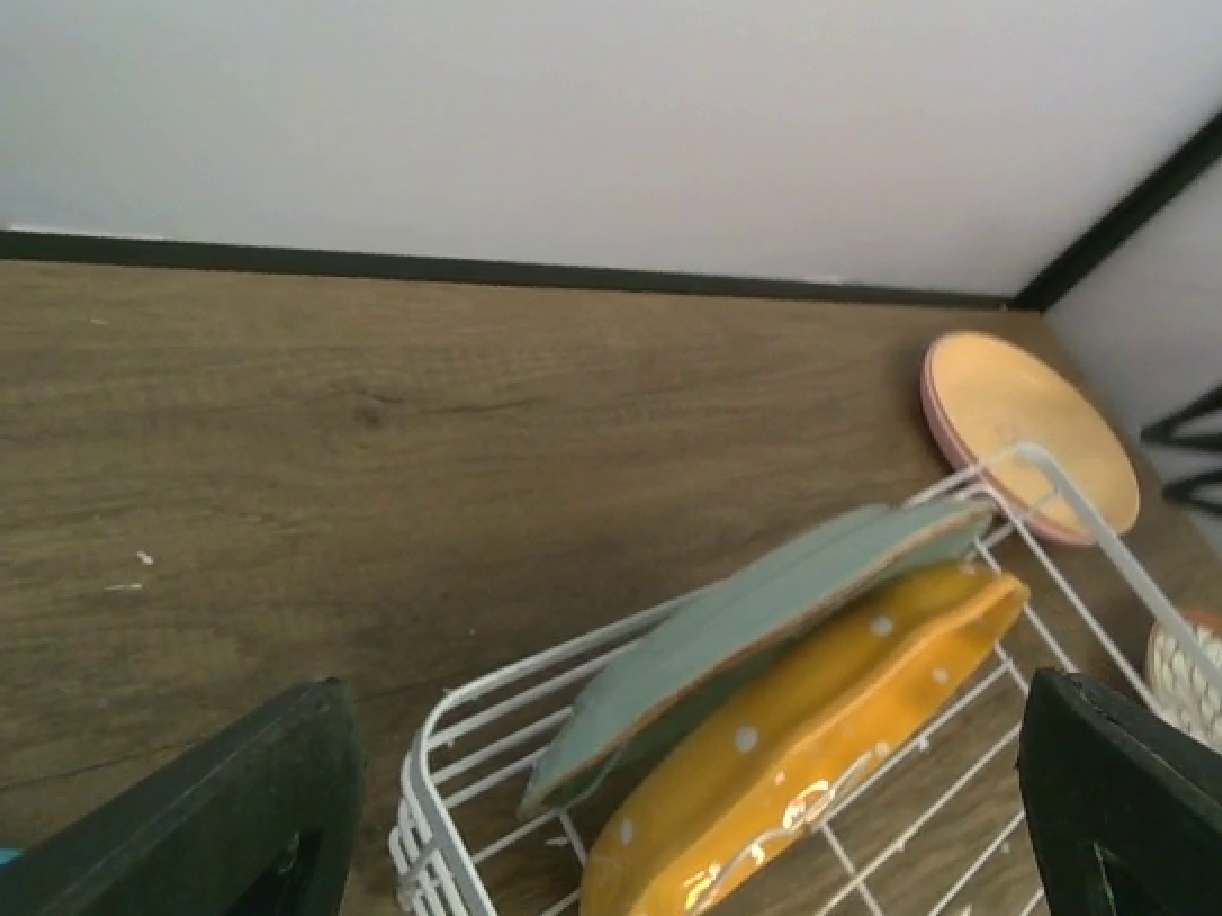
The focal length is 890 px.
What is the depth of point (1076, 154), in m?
0.78
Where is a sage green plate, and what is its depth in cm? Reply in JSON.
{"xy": [725, 638], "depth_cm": 23.8}
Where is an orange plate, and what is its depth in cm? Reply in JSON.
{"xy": [795, 741], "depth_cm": 22.7}
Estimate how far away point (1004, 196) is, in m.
0.79
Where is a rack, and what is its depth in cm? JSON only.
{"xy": [480, 741], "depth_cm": 36.2}
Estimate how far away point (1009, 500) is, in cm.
63.1
